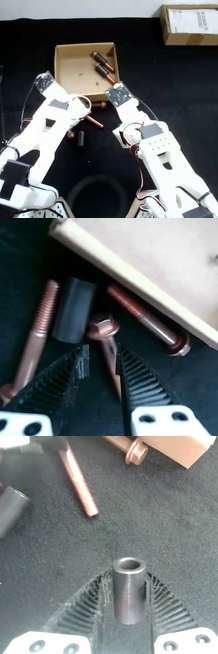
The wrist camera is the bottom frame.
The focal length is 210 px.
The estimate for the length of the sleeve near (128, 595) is 4 cm.
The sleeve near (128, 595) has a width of 2 cm.
